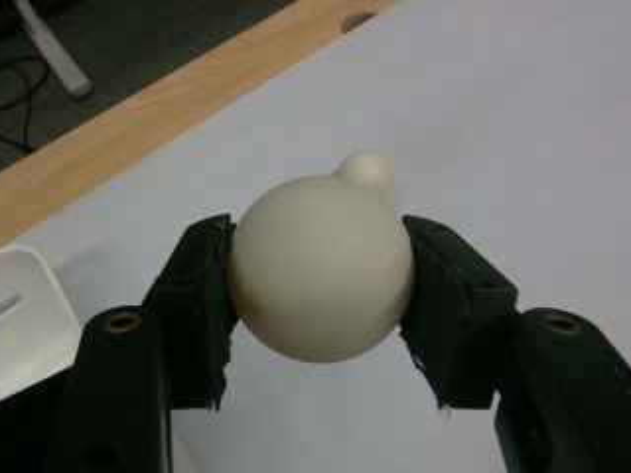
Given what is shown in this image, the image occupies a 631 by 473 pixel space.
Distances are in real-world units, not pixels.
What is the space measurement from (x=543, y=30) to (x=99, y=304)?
0.455 m

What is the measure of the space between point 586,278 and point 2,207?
0.456 m

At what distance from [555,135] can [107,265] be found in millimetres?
361

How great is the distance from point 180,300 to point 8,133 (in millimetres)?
1472

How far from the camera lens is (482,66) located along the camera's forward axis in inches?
15.61

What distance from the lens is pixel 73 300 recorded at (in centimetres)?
20.0

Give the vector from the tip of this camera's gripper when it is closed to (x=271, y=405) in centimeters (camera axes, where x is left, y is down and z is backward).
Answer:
(2.6, 9.4, -14.1)

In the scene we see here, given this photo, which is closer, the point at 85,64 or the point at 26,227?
the point at 26,227

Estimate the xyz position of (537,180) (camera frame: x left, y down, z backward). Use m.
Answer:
(-0.165, -0.042, -0.337)

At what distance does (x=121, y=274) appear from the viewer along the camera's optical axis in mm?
294

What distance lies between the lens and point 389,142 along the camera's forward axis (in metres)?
0.353

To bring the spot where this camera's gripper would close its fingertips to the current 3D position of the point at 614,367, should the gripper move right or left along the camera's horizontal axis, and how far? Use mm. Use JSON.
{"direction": "right", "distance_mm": 42}

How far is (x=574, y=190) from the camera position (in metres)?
0.333

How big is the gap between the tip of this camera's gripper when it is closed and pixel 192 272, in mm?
42

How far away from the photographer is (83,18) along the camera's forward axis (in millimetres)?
1442

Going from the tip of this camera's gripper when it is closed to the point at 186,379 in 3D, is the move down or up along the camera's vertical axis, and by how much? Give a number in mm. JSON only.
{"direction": "down", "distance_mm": 18}

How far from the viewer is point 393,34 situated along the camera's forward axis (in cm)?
41.8

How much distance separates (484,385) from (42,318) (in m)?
0.256

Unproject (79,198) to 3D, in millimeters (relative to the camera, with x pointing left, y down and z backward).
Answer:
(205, -33, -354)

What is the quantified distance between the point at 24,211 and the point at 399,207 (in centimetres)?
31.3

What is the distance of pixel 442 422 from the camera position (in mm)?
253

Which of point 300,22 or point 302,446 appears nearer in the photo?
point 302,446

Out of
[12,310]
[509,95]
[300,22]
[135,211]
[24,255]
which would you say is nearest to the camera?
[24,255]

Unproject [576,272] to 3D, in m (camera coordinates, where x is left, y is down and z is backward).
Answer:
(-0.173, 0.024, -0.300)

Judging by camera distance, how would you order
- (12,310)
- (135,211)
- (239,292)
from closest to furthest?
1. (239,292)
2. (12,310)
3. (135,211)

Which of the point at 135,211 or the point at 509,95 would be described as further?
the point at 509,95

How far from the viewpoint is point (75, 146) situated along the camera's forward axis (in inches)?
14.95
